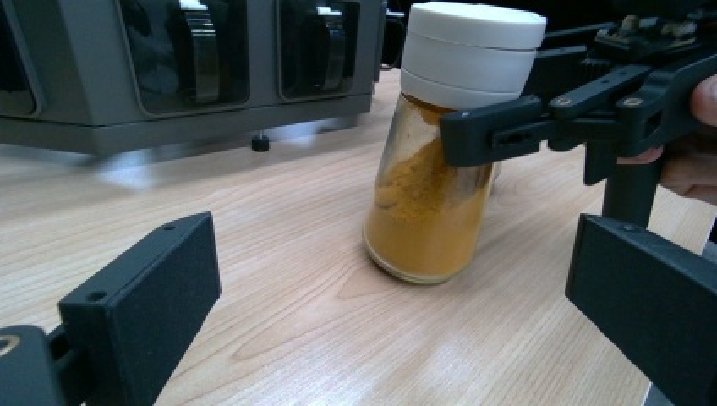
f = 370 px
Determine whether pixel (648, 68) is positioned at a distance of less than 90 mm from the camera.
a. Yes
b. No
b
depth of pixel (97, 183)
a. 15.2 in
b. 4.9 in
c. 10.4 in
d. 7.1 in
c
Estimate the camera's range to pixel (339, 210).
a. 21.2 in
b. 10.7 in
b
